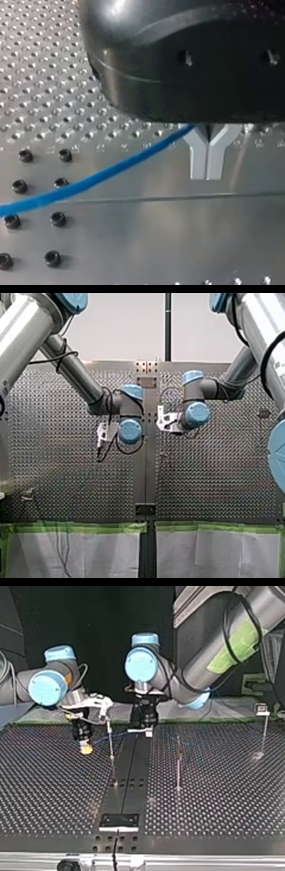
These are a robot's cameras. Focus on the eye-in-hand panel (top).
Question: how far away is the spot at pixel <181, 266> from the camera in this shot
Answer: The spot at pixel <181, 266> sits about 0.25 m away.

Question: I want to know how far the spot at pixel <227, 151> is from the camera.
Answer: 0.33 m.

Question: Does the spot at pixel <34, 35> appear closer to the camera than the spot at pixel <30, 202> in this picture?
Answer: nope

Question: What depth would a depth sensor at the camera report for the spot at pixel <55, 212>?
Answer: Estimated at 0.28 m.

Question: Estimate the distance between the camera and the spot at pixel <255, 164>.
Answer: It's roughly 0.32 m from the lens.

